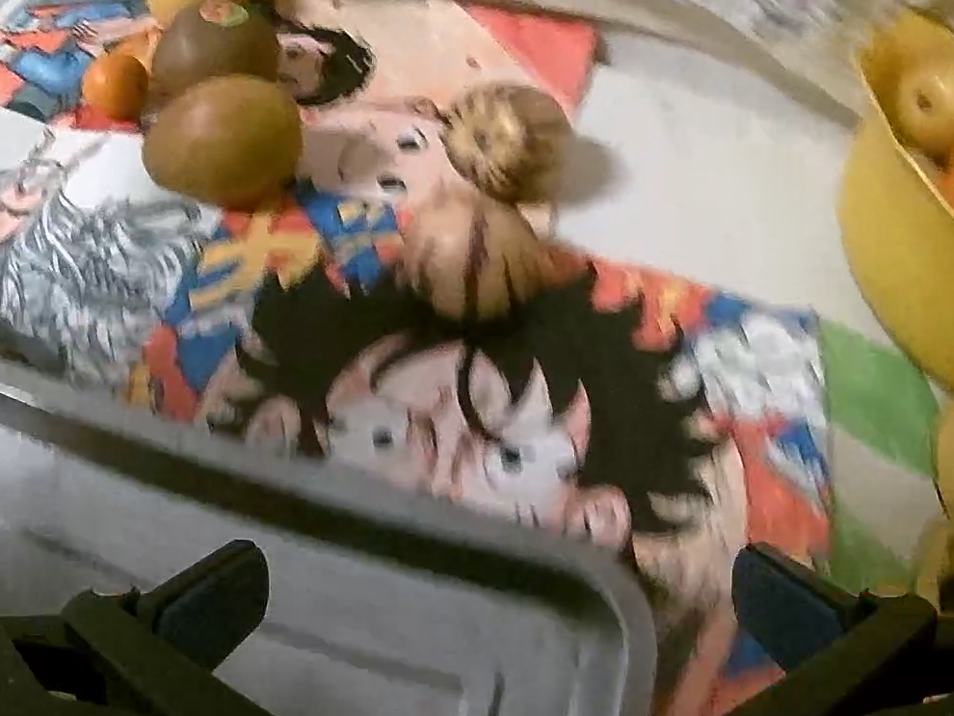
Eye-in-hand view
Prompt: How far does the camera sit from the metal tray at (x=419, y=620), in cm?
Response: The metal tray at (x=419, y=620) sits about 21.7 cm away.

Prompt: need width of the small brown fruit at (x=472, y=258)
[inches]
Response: I'd say 1.9 in.

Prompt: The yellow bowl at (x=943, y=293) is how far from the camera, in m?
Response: I'd say 0.249 m.

